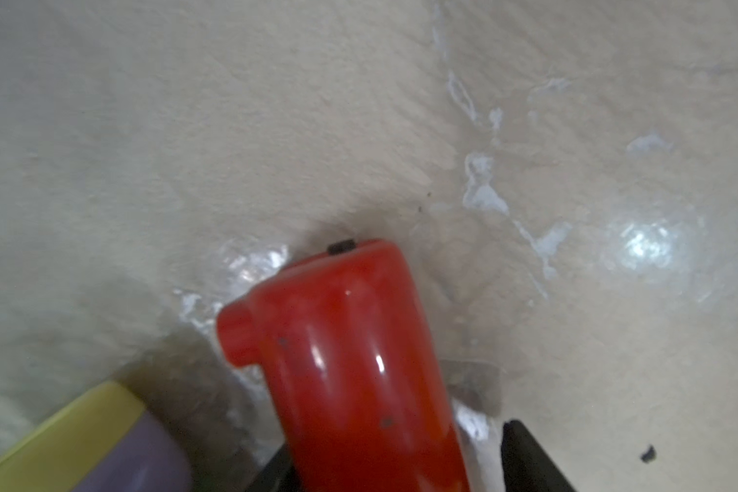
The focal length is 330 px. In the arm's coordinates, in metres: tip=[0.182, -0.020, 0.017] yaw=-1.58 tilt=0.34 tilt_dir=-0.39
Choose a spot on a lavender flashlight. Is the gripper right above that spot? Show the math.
Lavender flashlight: at (107, 478)
Where the gripper would land: (417, 440)
Offset right in the image: about -0.063 m
Offset up in the image: about 0.014 m (measured in the arm's xy plane; from this camera angle, the point appears below the landing spot)
Image right, in the arm's axes = (cos(yaw), sin(yaw)) = (cos(-1.58), sin(-1.58)) = (-0.009, -1.000)
Image up, in the arm's axes = (-sin(yaw), cos(yaw)) = (1.000, -0.009)
Move = offset right * image right + offset up * image up = -0.063 * (-0.009, -1.000) + 0.014 * (1.000, -0.009) = (0.015, 0.063) m
Goal = tip + move = (0.182, -0.020) + (0.015, 0.063) = (0.197, 0.043) m
Length of the move = sqrt(0.015^2 + 0.063^2) = 0.065 m
Lined up (within 0.02 m)? 0.065 >= 0.02, so no
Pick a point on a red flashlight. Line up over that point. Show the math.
Red flashlight: at (352, 366)
Where the gripper would land: (417, 440)
Offset right in the image: about -0.015 m
Offset up in the image: about 0.037 m
Image right, in the arm's axes = (cos(yaw), sin(yaw)) = (cos(-1.58), sin(-1.58)) = (-0.009, -1.000)
Image up, in the arm's axes = (-sin(yaw), cos(yaw)) = (1.000, -0.009)
Move = offset right * image right + offset up * image up = -0.015 * (-0.009, -1.000) + 0.037 * (1.000, -0.009) = (0.037, 0.015) m
Goal = tip + move = (0.182, -0.020) + (0.037, 0.015) = (0.219, -0.005) m
Length of the move = sqrt(0.037^2 + 0.015^2) = 0.040 m
Lined up before the move (within 0.02 m)? 0.040 >= 0.02, so no
